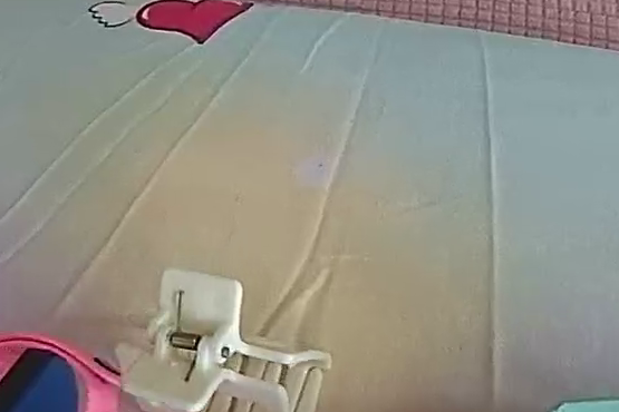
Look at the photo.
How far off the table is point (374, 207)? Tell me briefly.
Relative to the table, the height of point (374, 207) is 0.0 cm.
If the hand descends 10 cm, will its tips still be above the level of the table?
no
